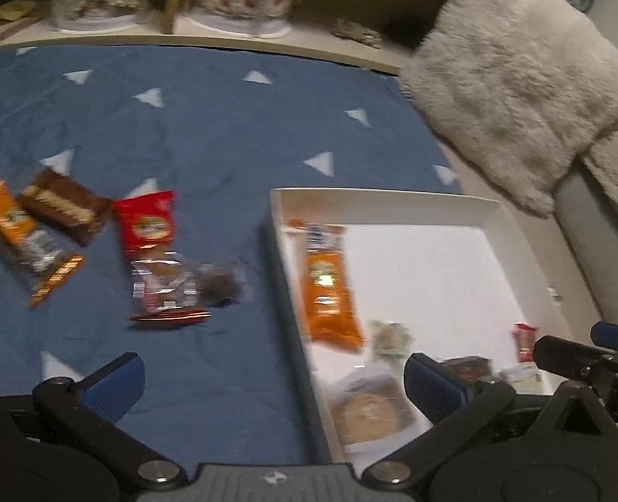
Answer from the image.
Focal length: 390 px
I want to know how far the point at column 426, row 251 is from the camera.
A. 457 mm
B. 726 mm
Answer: A. 457 mm
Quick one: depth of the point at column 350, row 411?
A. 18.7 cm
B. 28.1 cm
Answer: B. 28.1 cm
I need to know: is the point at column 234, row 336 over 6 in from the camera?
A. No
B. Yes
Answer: B. Yes
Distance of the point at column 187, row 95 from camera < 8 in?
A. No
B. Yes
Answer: A. No
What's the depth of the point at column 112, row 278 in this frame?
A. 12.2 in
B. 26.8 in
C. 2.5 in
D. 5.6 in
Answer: A. 12.2 in
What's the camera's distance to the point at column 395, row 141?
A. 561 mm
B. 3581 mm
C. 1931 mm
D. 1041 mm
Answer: A. 561 mm
